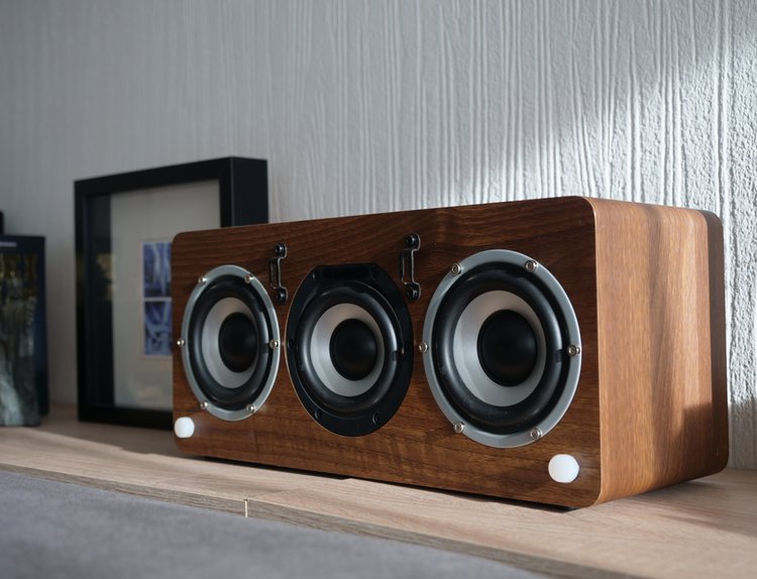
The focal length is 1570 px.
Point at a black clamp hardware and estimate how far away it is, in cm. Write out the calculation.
Location: (410, 266)
Edges: (410, 234), (411, 301)
Apparent size = √((411 − 410)² + (301 − 234)²) = 67 px
True size ≈ 4.0 cm
Distance = focal length × true size ÷ apparent size = 1570 × 4.0 ÷ 67 = 93.7 cm
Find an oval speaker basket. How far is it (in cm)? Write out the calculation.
Location: (502, 348)
Edges: (494, 249), (510, 445)
Apparent size = √((510 − 494)² + (445 − 249)²) = 197 px
True size ≈ 11.3 cm
Distance = focal length × true size ÷ apparent size = 1570 × 11.3 ÷ 197 = 90.1 cm
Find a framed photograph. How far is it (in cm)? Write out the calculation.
Location: (144, 276)
Edges: (92, 420), (189, 163)
Apparent size = √((189 − 92)² + (420 − 163)²) = 275 px
True size ≈ 23.3 cm
Distance = focal length × true size ÷ apparent size = 1570 × 23.3 ÷ 275 = 133.0 cm
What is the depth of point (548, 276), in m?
0.87
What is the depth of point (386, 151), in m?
1.23
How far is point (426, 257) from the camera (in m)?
0.93
